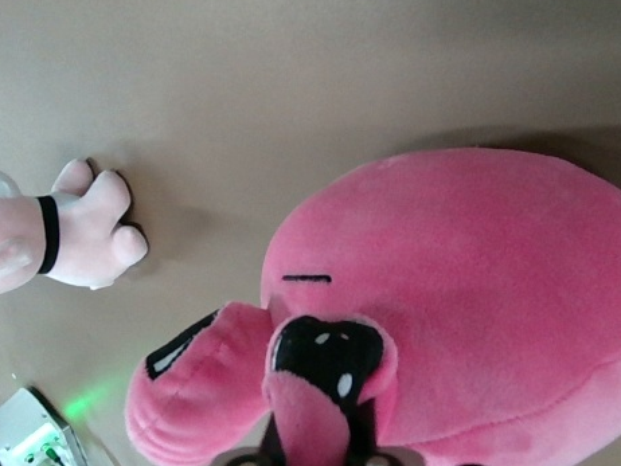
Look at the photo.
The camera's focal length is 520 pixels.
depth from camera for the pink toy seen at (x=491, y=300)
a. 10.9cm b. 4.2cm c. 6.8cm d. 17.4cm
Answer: d
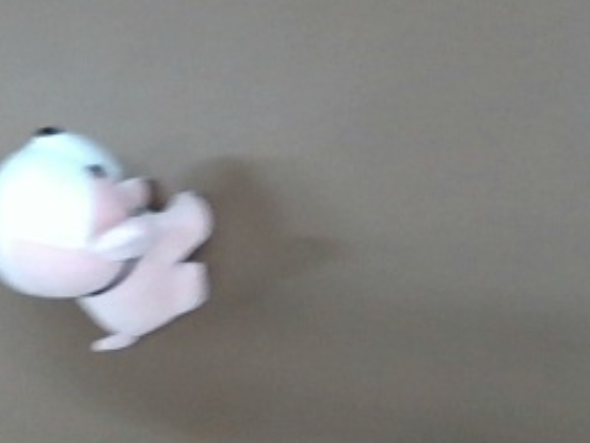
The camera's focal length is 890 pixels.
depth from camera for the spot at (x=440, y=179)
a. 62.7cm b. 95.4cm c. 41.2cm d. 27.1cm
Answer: a
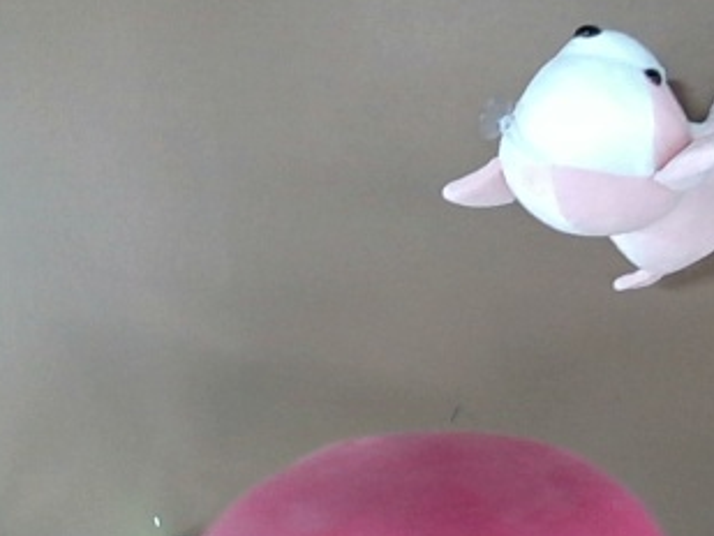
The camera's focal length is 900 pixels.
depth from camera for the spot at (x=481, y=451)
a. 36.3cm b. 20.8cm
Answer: b
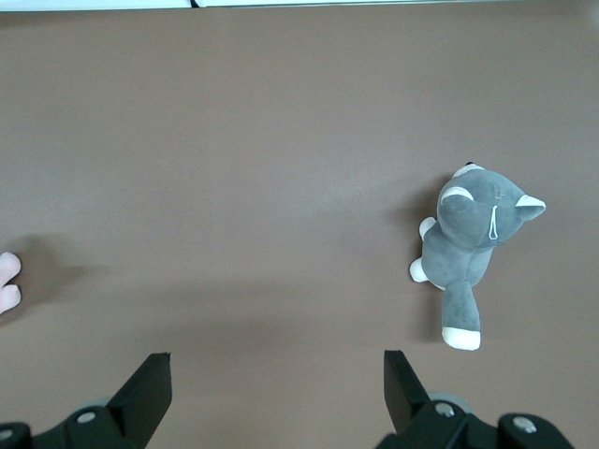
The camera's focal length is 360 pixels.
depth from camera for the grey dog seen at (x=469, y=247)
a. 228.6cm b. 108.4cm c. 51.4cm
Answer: c
